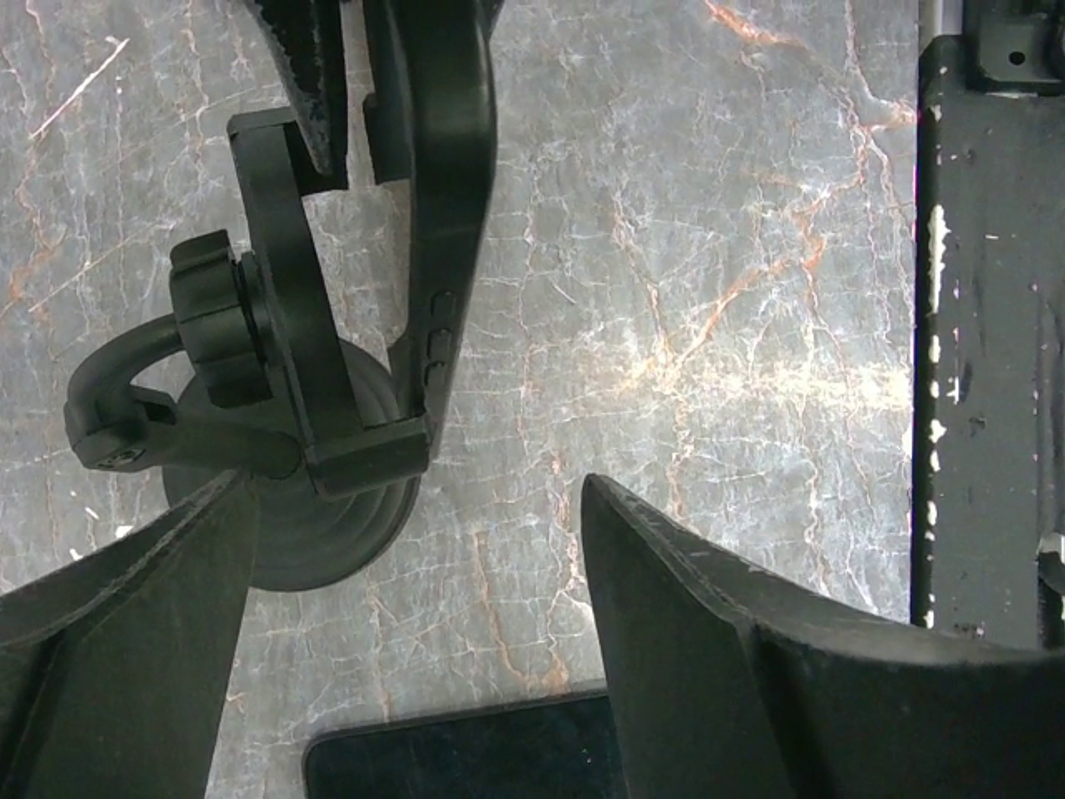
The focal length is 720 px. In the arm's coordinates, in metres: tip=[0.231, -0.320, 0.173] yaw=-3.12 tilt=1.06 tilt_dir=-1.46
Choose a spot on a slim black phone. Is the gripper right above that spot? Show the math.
Slim black phone: at (534, 749)
Going straight down, the gripper lands at: (484, 509)
Error right in the image ≈ 0.018 m
Error up in the image ≈ -0.095 m
Image right, in the arm's axes = (cos(yaw), sin(yaw)) = (cos(-3.12), sin(-3.12)) = (-1.000, -0.022)
Image up, in the arm's axes = (-sin(yaw), cos(yaw)) = (0.022, -1.000)
Move = error right · image right + error up · image up = 0.018 · (-1.000, -0.022) + (-0.095) · (0.022, -1.000) = (-0.020, 0.095) m
Goal = tip + move = (0.231, -0.320) + (-0.020, 0.095) = (0.211, -0.225) m
Length of the move = √((-0.020)² + 0.095²) = 0.097 m
Lined up (within 0.02 m)? 0.097 ≥ 0.02, so no
